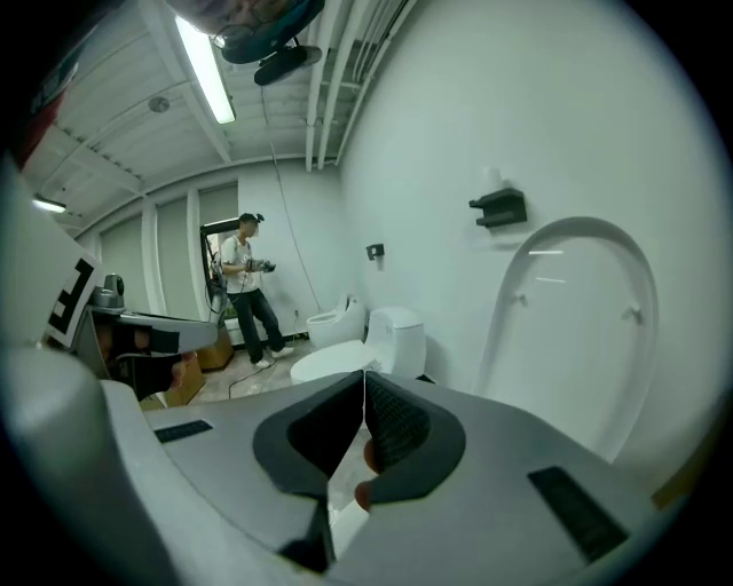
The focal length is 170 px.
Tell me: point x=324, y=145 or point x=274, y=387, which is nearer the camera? The nearer one is point x=274, y=387.
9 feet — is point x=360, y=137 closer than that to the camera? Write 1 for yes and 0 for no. 1
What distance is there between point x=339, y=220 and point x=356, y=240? 1.7 feet
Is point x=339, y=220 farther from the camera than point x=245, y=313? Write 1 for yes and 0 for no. 1
